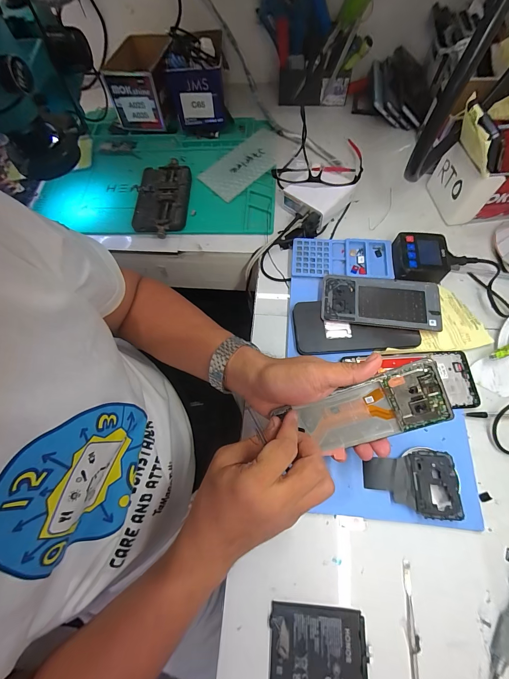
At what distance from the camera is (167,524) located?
0.36 m

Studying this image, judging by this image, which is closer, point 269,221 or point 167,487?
point 167,487

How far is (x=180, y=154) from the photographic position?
0.58 metres

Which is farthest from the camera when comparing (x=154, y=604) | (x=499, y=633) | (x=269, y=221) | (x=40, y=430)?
(x=269, y=221)

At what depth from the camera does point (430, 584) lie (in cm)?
30.3

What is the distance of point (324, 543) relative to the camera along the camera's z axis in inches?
12.67

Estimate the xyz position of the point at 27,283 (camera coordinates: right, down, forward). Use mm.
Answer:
(-176, -43, 224)

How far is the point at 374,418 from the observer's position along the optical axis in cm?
29.4

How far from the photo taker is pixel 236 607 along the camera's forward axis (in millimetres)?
303

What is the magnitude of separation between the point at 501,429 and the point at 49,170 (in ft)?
2.39

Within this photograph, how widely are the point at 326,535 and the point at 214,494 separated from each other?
0.16m

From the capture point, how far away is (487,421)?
361 mm

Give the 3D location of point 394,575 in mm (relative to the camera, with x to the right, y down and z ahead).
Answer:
(148, 251, 308)

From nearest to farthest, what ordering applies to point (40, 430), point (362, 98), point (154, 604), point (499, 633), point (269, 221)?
point (40, 430), point (154, 604), point (499, 633), point (269, 221), point (362, 98)

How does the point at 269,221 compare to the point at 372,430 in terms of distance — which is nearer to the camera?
the point at 372,430

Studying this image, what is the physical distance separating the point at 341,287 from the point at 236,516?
31.6cm

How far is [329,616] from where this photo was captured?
0.964 feet

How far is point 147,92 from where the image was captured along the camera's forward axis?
1.784 ft

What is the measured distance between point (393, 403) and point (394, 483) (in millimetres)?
113

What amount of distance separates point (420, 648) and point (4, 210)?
0.54 m

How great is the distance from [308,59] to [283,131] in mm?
137

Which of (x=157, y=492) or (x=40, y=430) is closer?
(x=40, y=430)

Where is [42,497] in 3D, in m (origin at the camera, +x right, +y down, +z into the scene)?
(-0.168, 0.125, 0.230)
